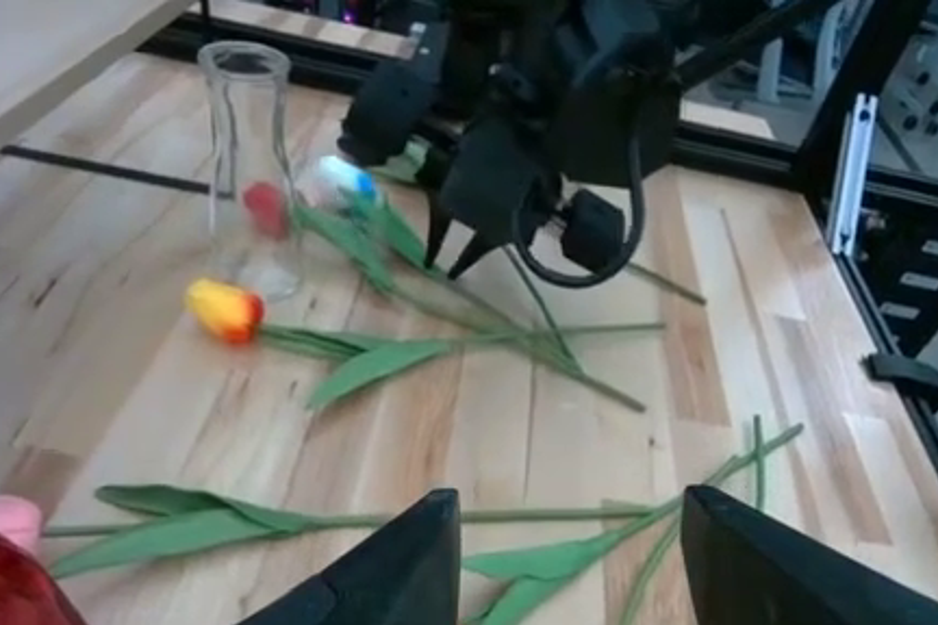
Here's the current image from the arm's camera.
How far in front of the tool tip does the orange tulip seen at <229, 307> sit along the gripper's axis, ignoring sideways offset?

30.5 cm

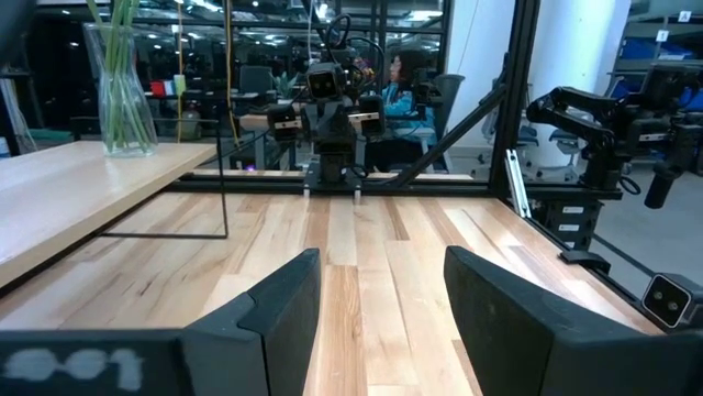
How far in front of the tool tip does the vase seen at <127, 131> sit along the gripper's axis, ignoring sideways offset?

33.1 cm

